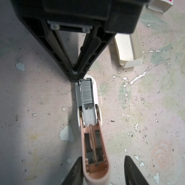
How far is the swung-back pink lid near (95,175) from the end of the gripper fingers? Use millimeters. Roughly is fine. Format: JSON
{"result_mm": 17}
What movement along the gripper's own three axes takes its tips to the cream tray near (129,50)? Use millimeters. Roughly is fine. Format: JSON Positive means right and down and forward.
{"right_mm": 41, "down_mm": -82, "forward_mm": 111}
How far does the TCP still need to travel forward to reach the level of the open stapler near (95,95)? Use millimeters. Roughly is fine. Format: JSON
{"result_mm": 60}
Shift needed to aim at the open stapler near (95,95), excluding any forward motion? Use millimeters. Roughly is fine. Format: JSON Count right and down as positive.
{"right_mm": -9, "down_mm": -33}
